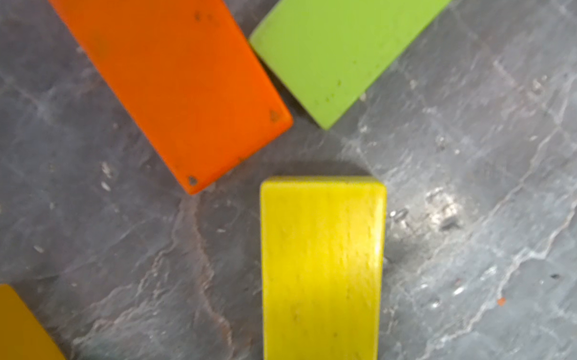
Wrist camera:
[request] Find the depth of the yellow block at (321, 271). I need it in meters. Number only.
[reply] 0.074
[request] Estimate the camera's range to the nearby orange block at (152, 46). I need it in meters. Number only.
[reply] 0.068
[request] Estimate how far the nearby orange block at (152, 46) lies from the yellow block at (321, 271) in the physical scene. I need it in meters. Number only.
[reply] 0.057
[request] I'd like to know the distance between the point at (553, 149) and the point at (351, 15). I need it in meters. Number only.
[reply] 0.061
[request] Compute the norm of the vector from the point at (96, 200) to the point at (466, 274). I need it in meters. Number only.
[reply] 0.102
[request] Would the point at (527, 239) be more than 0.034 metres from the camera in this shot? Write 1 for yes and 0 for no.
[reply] 1
